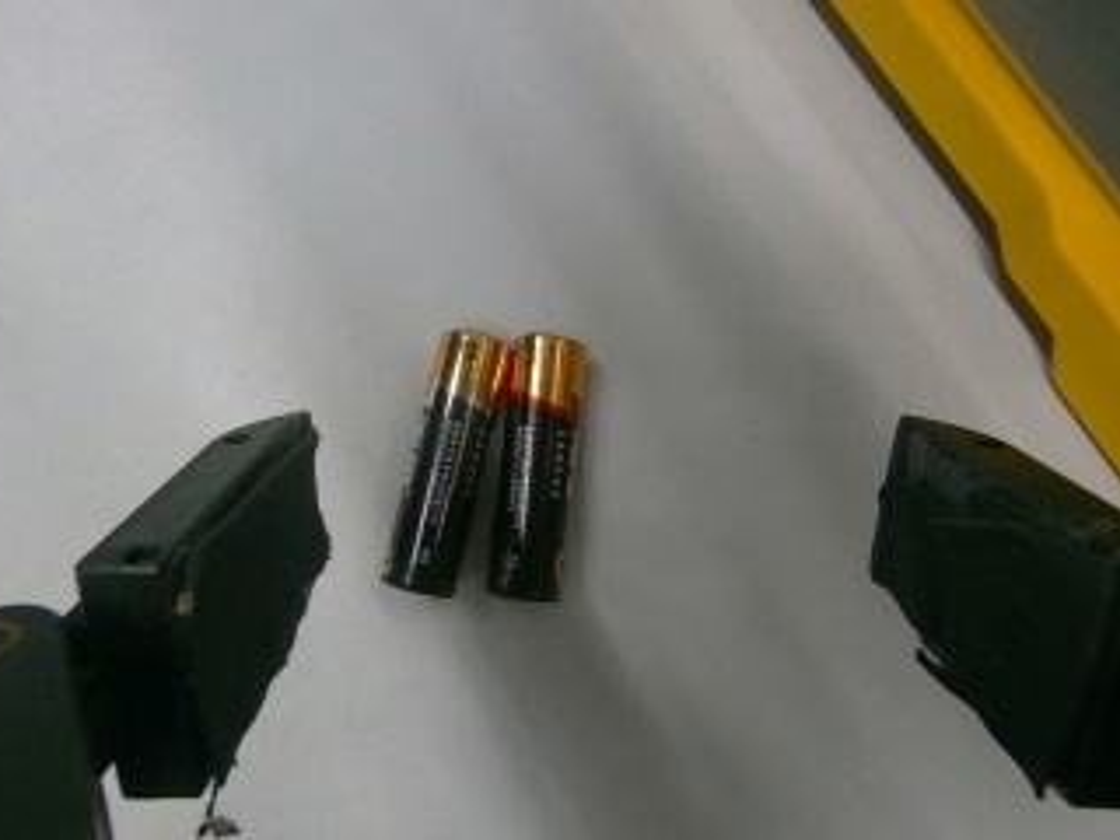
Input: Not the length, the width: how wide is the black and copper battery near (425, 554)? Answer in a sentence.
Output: Side to side, the width of the black and copper battery near (425, 554) is about 0.012 m.
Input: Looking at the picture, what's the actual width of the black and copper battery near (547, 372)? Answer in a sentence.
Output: In reality, the black and copper battery near (547, 372) is 0.014 m wide.
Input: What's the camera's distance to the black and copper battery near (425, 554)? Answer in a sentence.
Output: The depth of the black and copper battery near (425, 554) is 0.137 m.
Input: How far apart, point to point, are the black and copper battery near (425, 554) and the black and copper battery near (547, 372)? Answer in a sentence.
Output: Between the black and copper battery near (425, 554) and the black and copper battery near (547, 372), the distance is 0.040 m.
